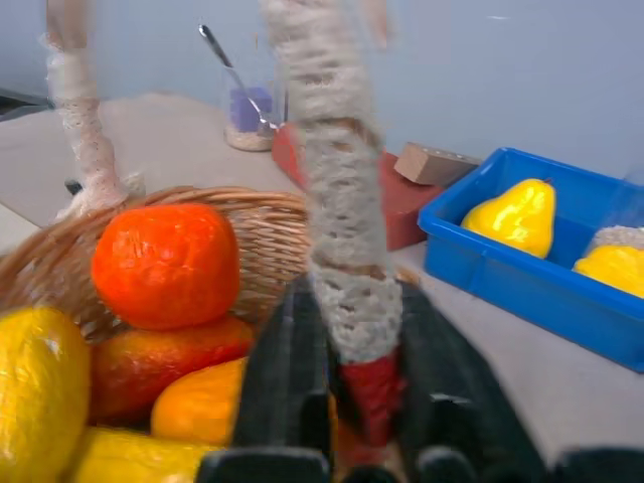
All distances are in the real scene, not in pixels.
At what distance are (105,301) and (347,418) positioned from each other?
0.472 feet

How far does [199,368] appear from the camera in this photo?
192 mm

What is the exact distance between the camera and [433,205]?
0.334 metres

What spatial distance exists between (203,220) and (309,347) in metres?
0.134

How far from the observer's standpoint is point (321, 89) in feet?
0.204

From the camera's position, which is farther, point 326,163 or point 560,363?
point 560,363

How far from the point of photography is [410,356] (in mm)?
66

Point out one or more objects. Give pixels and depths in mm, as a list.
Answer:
- handle [341, 253]: 65 mm

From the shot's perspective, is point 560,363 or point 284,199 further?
point 560,363

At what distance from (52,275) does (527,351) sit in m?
0.302

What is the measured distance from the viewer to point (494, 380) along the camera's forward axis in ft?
0.208

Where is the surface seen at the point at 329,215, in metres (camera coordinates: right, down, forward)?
(0.002, -0.004, 0.065)

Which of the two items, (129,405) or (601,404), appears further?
(601,404)

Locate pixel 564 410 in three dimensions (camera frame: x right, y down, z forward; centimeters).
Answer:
(15.7, 10.8, 25.2)

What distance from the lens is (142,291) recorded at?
16.7 cm

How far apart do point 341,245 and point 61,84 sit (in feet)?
0.553

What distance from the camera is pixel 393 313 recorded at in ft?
0.227

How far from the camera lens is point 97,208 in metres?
0.199
